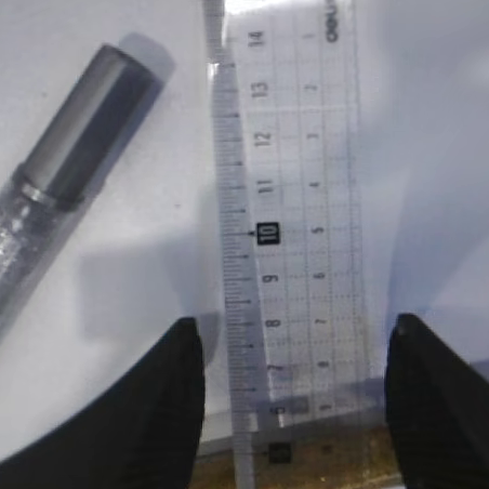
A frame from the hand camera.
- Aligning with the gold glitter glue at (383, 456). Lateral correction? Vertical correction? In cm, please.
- Right by 2.1 cm, down by 2.8 cm
